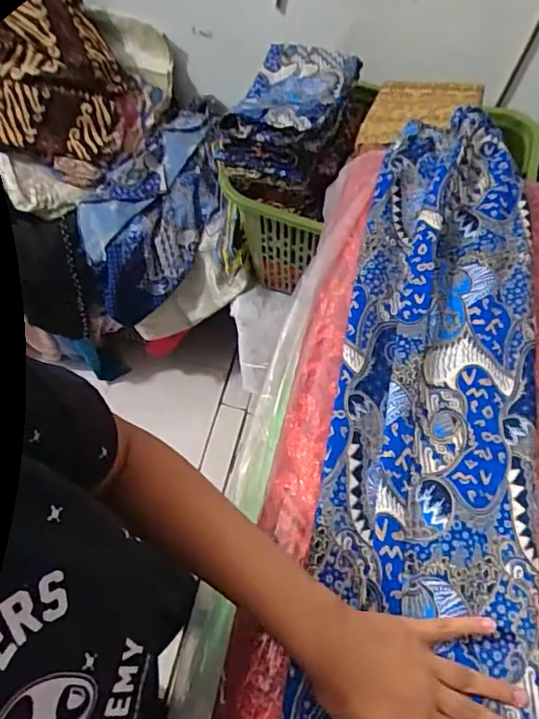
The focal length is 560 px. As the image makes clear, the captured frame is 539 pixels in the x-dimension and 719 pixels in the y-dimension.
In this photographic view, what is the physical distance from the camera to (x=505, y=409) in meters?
0.482

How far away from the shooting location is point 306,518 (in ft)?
1.439

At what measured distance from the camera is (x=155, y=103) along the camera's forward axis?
3.846 ft

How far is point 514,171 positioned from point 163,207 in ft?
2.453

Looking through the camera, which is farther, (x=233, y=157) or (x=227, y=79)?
(x=227, y=79)

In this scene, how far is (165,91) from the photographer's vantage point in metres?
1.168

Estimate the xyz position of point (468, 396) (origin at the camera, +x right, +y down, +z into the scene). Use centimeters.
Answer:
(17.6, 3.3, 49.0)

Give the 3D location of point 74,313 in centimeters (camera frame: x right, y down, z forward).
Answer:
(-44.3, -10.5, 126.3)

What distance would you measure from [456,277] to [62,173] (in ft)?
2.806

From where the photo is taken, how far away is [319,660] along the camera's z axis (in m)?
0.350

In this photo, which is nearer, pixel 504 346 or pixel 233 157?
pixel 504 346

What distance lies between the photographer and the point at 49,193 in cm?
110.8

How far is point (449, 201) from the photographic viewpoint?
22.84 inches

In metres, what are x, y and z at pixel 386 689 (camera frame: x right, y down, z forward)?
(0.074, 0.207, 0.349)

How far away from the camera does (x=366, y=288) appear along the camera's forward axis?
0.541 m

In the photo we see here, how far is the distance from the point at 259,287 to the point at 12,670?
1.091m

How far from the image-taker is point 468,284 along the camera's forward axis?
0.552 m

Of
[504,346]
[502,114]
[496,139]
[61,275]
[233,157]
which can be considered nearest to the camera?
[504,346]

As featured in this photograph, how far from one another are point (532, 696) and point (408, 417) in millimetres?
213

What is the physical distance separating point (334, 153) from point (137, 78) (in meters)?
0.496

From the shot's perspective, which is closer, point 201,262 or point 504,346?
point 504,346

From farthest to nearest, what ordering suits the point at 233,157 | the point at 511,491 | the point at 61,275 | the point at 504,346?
the point at 61,275
the point at 233,157
the point at 504,346
the point at 511,491

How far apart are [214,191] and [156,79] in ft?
0.859
